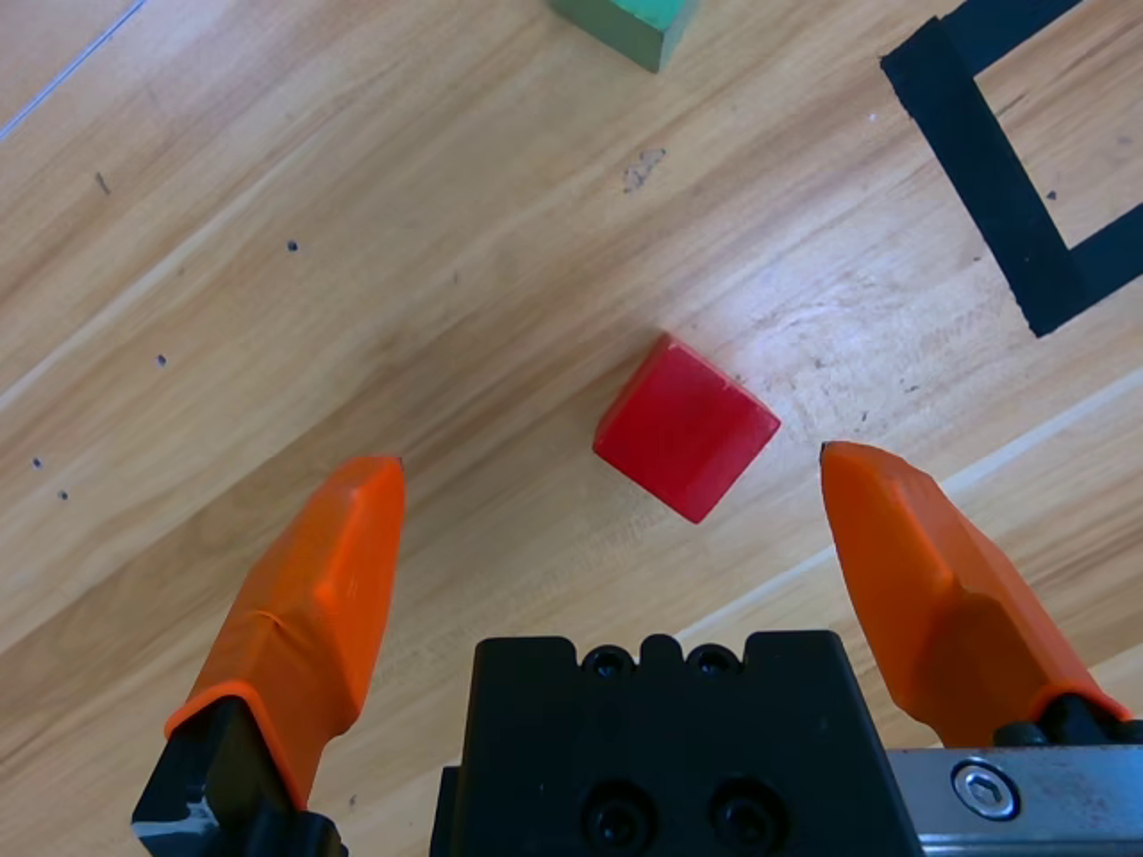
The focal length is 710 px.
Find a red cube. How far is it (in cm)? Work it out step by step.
Location: (684, 429)
Opposite edges: (626, 389), (740, 472)
Size in pixels = sqrt((740 - 626)^2 + (472 - 389)^2) = 141 px
True size: about 4.1 cm
Depth = focal length * true size / size in pixels = 710 * 4.1 / 141 = 20.6 cm
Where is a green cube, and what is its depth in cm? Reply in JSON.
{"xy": [640, 27], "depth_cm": 18.7}
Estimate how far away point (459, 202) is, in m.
0.234
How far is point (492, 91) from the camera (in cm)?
22.5
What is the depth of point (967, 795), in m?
0.065
